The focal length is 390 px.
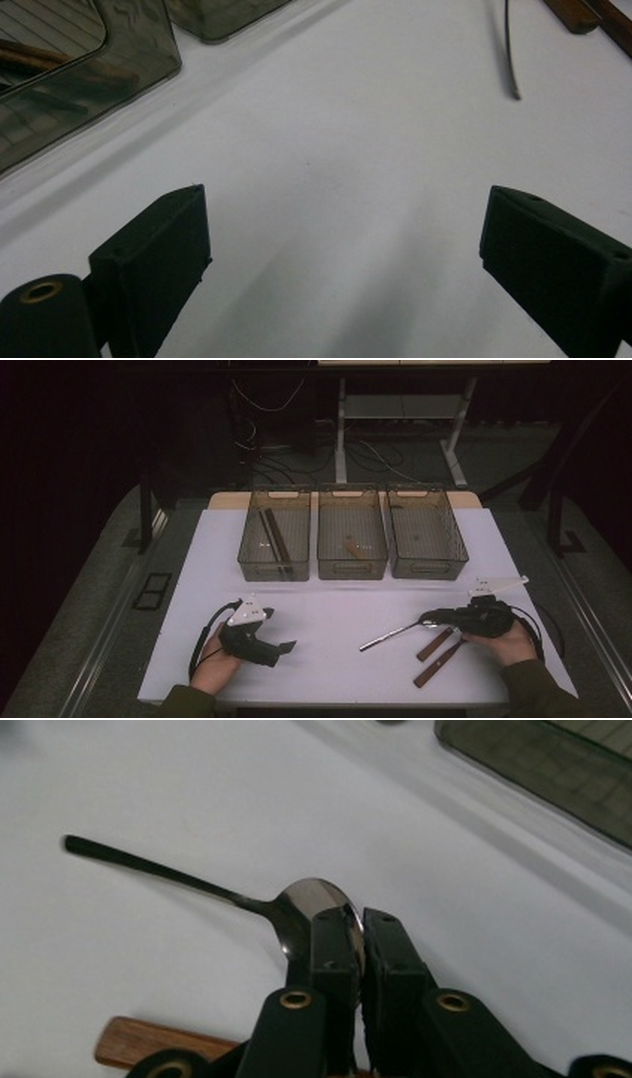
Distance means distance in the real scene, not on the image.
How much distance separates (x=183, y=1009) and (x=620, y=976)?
147 mm

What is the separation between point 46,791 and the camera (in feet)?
0.752

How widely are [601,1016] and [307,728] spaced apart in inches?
7.39

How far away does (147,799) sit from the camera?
0.677ft

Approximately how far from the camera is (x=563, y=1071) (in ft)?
0.361

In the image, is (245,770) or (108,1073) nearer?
(108,1073)

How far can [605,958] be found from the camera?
0.125 metres

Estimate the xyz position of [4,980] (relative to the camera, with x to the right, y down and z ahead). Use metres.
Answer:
(-0.131, 0.034, 0.158)

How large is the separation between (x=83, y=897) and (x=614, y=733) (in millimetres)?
252

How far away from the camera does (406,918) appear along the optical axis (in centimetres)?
14.5

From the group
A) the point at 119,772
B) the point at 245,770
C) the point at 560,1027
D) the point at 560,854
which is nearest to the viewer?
the point at 560,1027

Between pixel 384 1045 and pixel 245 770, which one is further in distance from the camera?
pixel 245 770

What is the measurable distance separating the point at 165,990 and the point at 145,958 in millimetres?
18

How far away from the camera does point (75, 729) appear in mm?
263

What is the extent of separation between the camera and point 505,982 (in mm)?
127

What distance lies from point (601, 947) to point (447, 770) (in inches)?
3.89

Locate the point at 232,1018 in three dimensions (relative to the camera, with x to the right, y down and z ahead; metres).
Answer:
(-0.029, 0.042, 0.132)

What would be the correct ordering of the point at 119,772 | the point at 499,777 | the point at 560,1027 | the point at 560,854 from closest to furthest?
1. the point at 560,1027
2. the point at 560,854
3. the point at 499,777
4. the point at 119,772

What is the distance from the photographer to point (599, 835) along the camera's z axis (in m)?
0.148

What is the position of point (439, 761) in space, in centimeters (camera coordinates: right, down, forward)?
(5.8, -6.5, 18.5)

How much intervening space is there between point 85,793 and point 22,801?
1.70 inches

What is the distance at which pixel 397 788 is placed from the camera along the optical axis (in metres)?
0.180
